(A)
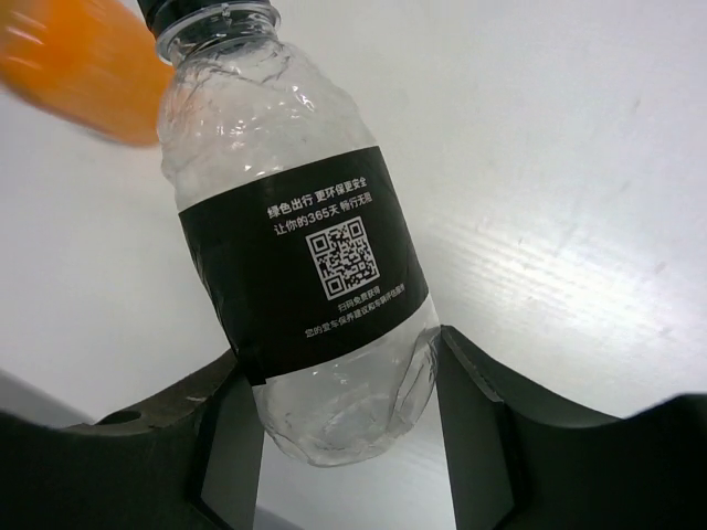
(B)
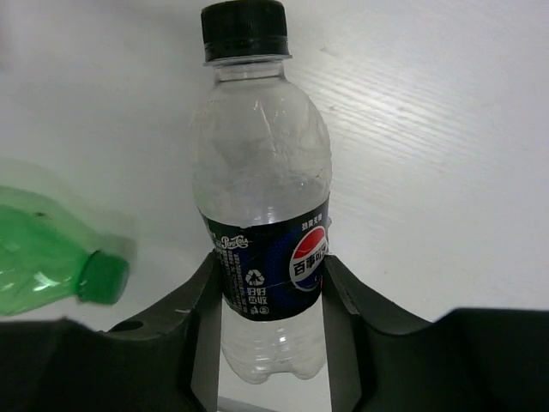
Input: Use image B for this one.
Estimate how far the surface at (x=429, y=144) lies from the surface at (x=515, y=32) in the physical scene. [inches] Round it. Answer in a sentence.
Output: As the crow flies, the surface at (x=515, y=32) to the surface at (x=429, y=144) is 3 inches.
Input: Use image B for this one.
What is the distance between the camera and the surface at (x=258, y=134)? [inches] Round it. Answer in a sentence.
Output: The distance between the lens and the surface at (x=258, y=134) is 4 inches.
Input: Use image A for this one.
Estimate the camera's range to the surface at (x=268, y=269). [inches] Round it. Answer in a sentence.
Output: Along the camera's viewing axis, the surface at (x=268, y=269) is 4 inches out.
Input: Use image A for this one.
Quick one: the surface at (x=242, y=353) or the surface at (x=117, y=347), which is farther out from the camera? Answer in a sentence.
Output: Of the surface at (x=117, y=347) and the surface at (x=242, y=353), the more distant from the viewpoint is the surface at (x=117, y=347).
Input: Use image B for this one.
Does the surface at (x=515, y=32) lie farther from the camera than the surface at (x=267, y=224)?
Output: Yes
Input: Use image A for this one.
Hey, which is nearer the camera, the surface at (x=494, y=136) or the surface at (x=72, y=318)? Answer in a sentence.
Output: Out of the surface at (x=494, y=136) and the surface at (x=72, y=318), closest to the camera is the surface at (x=494, y=136).
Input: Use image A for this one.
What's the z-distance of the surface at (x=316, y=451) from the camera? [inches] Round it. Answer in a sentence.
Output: From where the picture was taken, the surface at (x=316, y=451) is about 4 inches away.
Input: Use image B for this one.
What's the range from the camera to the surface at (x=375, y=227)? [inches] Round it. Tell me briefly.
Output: The surface at (x=375, y=227) is at a depth of 8 inches.
